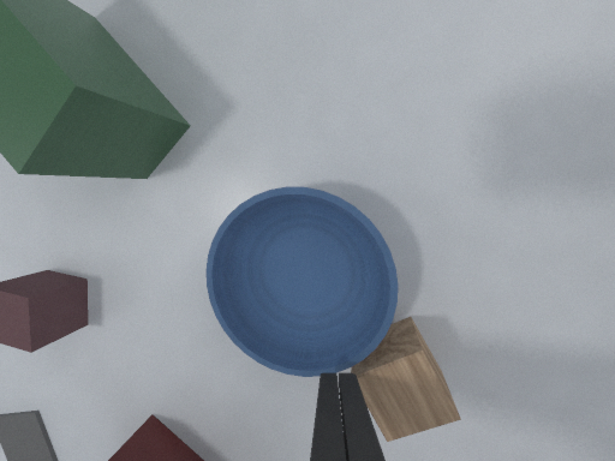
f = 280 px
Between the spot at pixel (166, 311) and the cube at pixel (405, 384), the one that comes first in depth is the cube at pixel (405, 384).
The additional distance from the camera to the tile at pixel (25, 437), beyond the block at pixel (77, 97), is 114 millimeters.
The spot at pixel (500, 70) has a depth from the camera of 112 millimeters.
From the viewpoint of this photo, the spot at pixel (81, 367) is 186 millimeters away.
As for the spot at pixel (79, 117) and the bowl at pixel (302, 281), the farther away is the bowl at pixel (302, 281).
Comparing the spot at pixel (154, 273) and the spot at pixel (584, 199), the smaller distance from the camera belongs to the spot at pixel (584, 199).
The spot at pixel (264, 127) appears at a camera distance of 136 millimeters.
